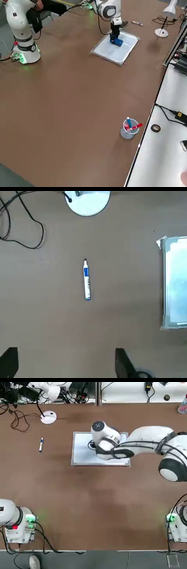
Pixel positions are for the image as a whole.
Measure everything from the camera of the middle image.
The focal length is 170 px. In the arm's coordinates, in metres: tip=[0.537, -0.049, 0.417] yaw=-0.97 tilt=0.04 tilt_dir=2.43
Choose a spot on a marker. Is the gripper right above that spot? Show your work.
Marker: at (86, 280)
Going straight down, the gripper lands at: (80, 294)
Error right in the picture: about 0.020 m
Error up in the picture: about 0.051 m
Picture right, in the arm's axes = (cos(yaw), sin(yaw)) = (cos(-0.97), sin(-0.97)) = (0.565, -0.825)
Picture up, in the arm's axes = (-sin(yaw), cos(yaw)) = (0.825, 0.565)
Move = error right * picture right + error up * picture up = 0.020 * (0.565, -0.825) + 0.051 * (0.825, 0.565) = (0.053, 0.012) m
Goal = tip + move = (0.537, -0.049) + (0.053, 0.012) = (0.590, -0.037) m
Distance to move = sqrt(0.053^2 + 0.012^2) = 0.054 m
Lined up (within 0.02 m)? 0.054 >= 0.02, so no
